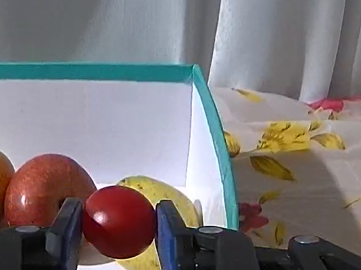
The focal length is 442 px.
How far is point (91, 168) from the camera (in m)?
0.360
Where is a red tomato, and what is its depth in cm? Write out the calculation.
Pixel: (118, 222)
Edges: (118, 185), (118, 259)
Apparent span = 259 - 185 = 74 px
True span ~ 2.4 cm
Depth = focal length * true span / apparent span = 442 * 2.4 / 74 = 14.3 cm
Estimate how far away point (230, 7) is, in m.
0.454
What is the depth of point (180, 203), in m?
0.264
